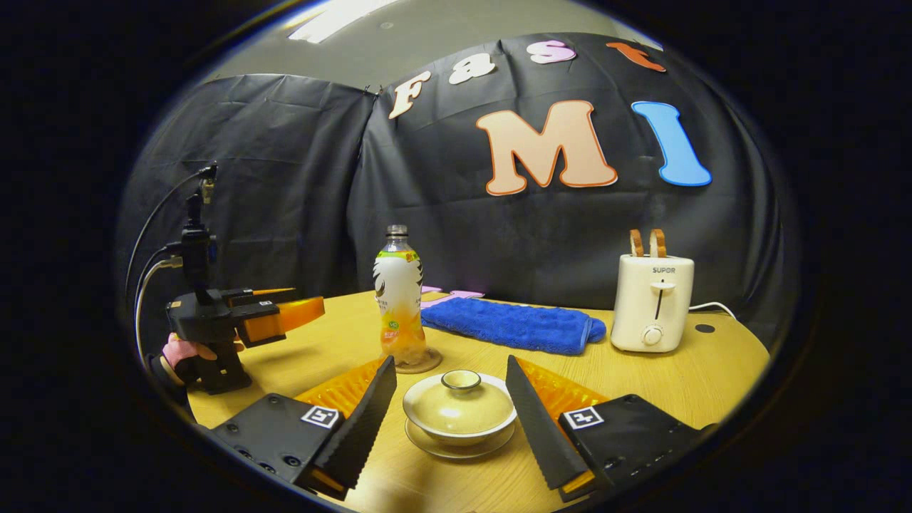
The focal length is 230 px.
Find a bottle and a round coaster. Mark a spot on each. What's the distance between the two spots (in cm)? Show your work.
Bottle: at (397, 271), depth ≈ 27.2 cm
Round coaster: at (419, 368), depth ≈ 29.7 cm
Difference across the image ≈ 16.4 cm
Depth difference = 29.7 - 27.2 = 2.5 cm
Straight-line distance = sqrt(difference across the image^2 + depth difference^2) = sqrt(16.4^2 + 2.5^2) = 16.6 cm
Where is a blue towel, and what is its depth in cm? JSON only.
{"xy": [552, 330], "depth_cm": 36.1}
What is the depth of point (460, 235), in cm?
82.4
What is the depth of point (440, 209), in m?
0.867
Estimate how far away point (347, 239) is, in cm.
112.6
